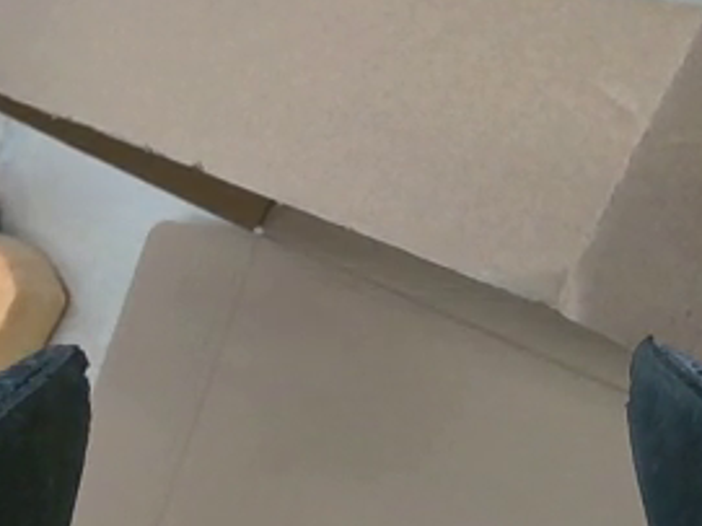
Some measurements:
(1) Is distance camera to the surface at (x=79, y=218) smaller than 30 cm?
Solution: Nope.
(2) Is distance camera to the surface at (x=597, y=439) smaller than 30 cm?
Solution: Nope.
(3) Is distance camera to the surface at (x=200, y=1) smaller than 19 cm?
Solution: Nope.
(4) Is distance camera to the surface at (x=384, y=491) smaller than 100 cm?
Solution: Yep.
(5) Is distance camera to the surface at (x=654, y=148) smaller than 7.6 cm?
Solution: Nope.
